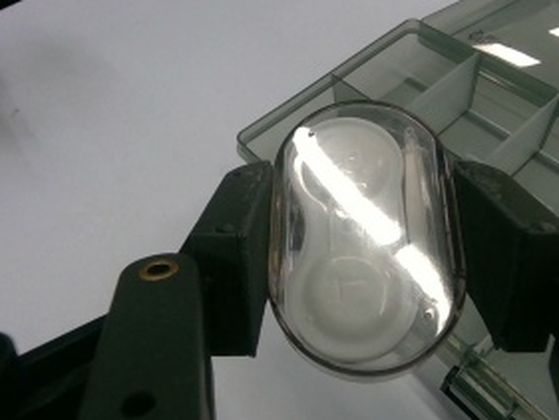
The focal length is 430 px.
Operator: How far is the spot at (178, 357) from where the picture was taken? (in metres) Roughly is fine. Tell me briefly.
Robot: 0.06 m or so.
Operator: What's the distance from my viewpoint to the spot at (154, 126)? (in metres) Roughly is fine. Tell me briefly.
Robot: Maybe 0.30 m.
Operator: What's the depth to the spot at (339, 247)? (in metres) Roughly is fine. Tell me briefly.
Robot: 0.09 m, roughly.
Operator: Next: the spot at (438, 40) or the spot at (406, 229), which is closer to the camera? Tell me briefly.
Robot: Closer: the spot at (406, 229)
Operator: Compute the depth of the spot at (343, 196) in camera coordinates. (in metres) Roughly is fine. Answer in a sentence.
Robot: It's roughly 0.09 m from the lens.
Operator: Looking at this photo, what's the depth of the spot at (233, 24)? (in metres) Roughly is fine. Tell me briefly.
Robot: About 0.35 m from the camera.
